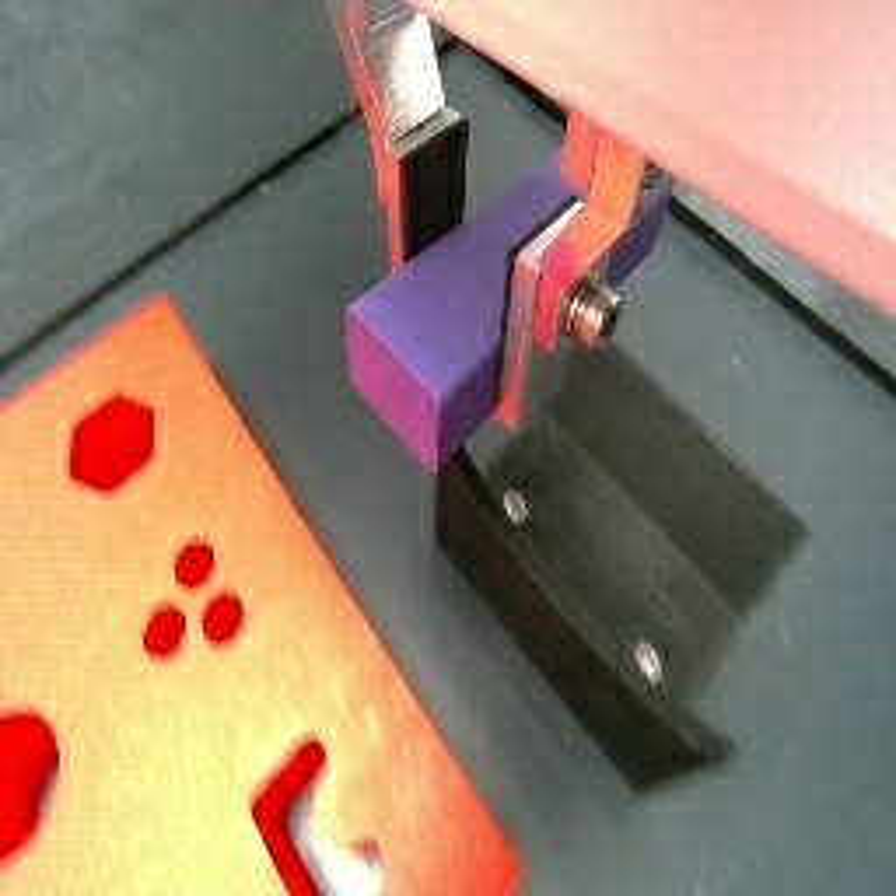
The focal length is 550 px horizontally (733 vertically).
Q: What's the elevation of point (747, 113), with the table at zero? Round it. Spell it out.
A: Twenty-one centimetres
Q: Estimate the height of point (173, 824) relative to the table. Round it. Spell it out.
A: Five centimetres
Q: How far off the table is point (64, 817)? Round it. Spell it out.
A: Five centimetres
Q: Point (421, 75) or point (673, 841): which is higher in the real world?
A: Point (421, 75)
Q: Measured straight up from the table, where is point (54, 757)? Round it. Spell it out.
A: Four centimetres
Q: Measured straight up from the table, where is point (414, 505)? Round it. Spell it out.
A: Zero centimetres
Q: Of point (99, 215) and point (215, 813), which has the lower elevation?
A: Point (99, 215)
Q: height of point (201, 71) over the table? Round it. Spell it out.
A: Five centimetres
